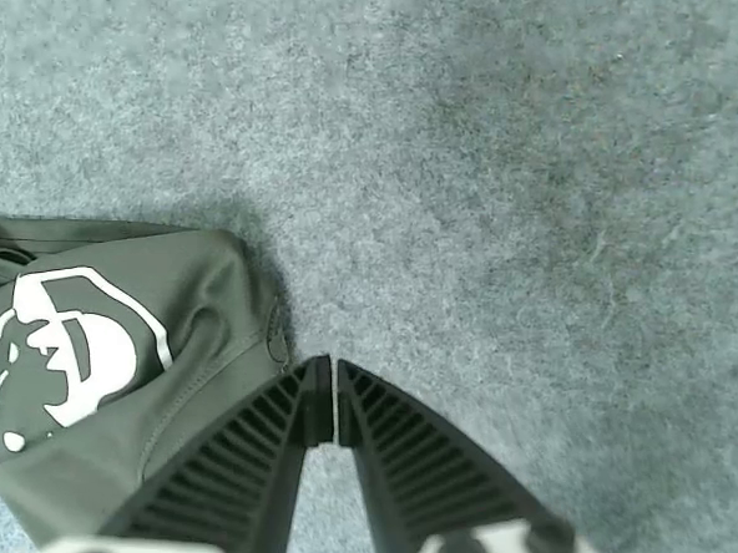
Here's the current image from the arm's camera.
Input: Find the real distance, not the image one, between pixel (77, 140) and the olive shirt at pixel (106, 351). Report lengths in inches.
Output: 4.6 inches or so.
Input: please estimate depth for the olive shirt at pixel (106, 351)
Report lengths in inches.
Output: Roughly 9.9 inches.
Input: In this picture, how far from the camera is pixel (461, 141)? Report lengths in inches.
Output: About 10.4 inches.
Input: How far is pixel (77, 140) from me, looking through this camera? Report lengths in inches.
Output: Depth: 11.5 inches.
Input: Report the depth value at pixel (225, 435). Report lengths in inches.
Output: I'd estimate 4.0 inches.
